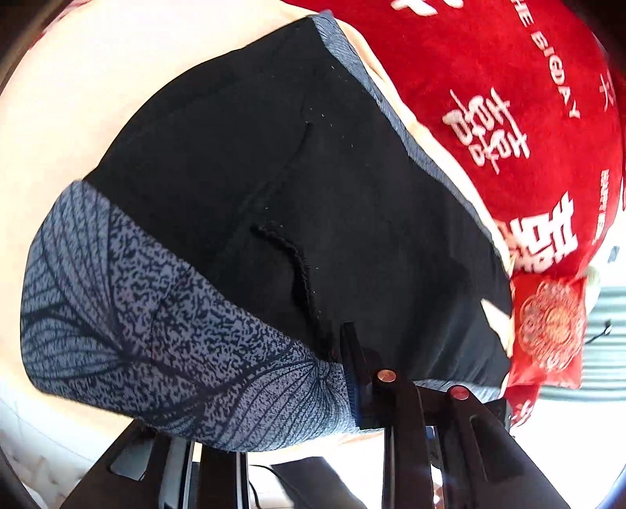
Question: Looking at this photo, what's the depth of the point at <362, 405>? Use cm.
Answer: Around 7.0 centimeters.

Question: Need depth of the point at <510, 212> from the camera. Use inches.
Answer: About 17.2 inches.

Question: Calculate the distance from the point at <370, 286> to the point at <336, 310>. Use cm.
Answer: It's about 3.3 centimeters.

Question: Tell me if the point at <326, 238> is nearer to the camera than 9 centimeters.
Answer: No.

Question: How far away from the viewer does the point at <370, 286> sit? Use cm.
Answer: Somewhere near 15.3 centimeters.

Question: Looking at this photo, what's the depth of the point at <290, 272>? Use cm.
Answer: It's 11.9 centimeters away.

